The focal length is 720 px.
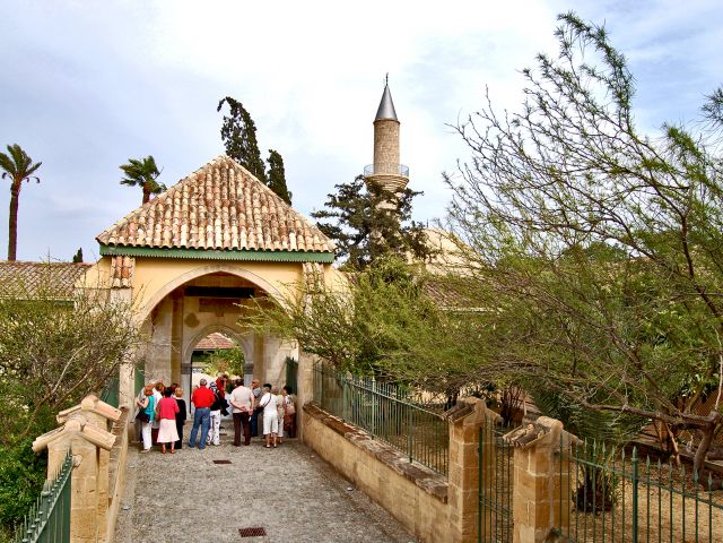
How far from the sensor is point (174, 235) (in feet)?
55.4

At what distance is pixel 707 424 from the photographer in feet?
15.3

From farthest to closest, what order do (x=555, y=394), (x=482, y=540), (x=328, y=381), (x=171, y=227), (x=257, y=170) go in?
(x=257, y=170), (x=171, y=227), (x=328, y=381), (x=555, y=394), (x=482, y=540)

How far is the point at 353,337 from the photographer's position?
47.7ft

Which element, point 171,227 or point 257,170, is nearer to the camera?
point 171,227

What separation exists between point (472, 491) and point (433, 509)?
0.91 m

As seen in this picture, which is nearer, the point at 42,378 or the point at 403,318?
the point at 42,378

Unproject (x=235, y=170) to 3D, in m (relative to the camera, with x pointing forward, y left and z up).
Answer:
(20.36, 3.55, 2.85)

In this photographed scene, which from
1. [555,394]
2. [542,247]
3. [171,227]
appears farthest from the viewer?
[171,227]

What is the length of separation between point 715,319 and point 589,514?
17.4 feet

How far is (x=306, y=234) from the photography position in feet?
58.3

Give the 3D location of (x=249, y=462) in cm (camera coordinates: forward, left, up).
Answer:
(1339, 208, -352)

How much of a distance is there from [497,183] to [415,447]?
4.69 metres

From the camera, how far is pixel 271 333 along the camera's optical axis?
16000 mm

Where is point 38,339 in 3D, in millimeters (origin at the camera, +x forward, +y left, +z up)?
(11078, 4940, -1047)

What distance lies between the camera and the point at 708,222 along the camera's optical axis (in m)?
4.59

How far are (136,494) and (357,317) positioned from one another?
5.34 m

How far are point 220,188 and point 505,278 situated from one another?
14.4m

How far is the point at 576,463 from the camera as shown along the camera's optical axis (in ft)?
19.9

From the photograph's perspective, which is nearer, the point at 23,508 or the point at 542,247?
the point at 542,247

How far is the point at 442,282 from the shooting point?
8.19 metres

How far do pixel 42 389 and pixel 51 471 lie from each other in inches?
221

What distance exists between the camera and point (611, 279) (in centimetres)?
574
